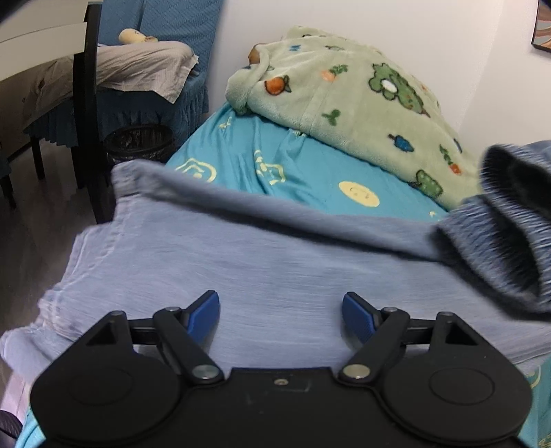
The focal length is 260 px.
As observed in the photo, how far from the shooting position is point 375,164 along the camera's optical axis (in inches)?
18.88

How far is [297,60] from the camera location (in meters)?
0.526

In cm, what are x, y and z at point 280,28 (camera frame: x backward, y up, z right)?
(-78.9, 84.8, -0.5)

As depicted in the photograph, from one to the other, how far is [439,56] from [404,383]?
1324 millimetres

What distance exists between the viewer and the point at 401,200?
41.4 cm

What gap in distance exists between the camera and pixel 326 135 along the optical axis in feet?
1.582

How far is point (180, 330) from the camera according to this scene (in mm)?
80

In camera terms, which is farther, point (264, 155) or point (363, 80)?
point (363, 80)

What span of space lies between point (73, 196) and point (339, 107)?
3.186 feet

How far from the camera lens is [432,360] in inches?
2.40

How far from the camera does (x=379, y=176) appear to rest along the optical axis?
1.497 ft

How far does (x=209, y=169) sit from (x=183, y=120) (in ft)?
1.659

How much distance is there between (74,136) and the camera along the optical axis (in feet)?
2.063

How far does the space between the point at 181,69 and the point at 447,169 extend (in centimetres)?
73.6

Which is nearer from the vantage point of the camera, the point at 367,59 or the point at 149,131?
the point at 367,59

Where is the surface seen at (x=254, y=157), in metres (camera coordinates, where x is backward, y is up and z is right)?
(-0.365, 0.117, -0.040)

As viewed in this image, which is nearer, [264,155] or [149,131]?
[264,155]
